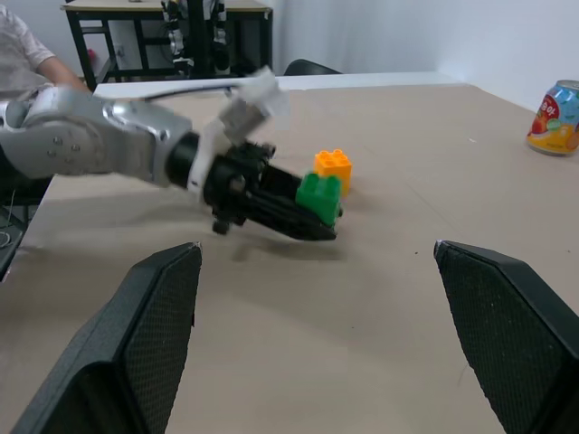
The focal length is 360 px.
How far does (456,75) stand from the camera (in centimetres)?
84.6

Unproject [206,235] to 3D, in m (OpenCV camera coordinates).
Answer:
(-0.069, 0.017, 0.318)

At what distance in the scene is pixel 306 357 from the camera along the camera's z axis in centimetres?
22.7

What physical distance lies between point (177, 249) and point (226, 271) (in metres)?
0.196

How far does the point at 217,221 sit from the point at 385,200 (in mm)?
191

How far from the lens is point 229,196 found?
27.5 centimetres

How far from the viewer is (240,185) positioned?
0.892 feet

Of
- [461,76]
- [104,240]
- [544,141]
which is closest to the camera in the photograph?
[104,240]

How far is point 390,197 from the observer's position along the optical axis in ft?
1.292

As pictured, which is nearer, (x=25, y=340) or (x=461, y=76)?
(x=25, y=340)

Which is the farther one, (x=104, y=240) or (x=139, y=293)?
(x=104, y=240)

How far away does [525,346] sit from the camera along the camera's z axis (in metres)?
0.066

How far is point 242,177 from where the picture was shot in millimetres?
272

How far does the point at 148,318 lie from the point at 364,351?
0.644 feet

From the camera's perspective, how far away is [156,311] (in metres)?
0.069

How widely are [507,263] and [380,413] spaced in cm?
15.9

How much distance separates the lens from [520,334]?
67mm

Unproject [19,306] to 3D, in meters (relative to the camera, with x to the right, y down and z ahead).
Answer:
(-0.190, 0.066, 0.254)

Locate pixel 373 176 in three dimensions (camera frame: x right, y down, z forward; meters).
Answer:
(0.106, -0.047, 0.430)

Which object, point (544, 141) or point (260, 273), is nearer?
point (260, 273)

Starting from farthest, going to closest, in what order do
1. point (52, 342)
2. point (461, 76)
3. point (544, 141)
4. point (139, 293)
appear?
point (461, 76), point (544, 141), point (52, 342), point (139, 293)
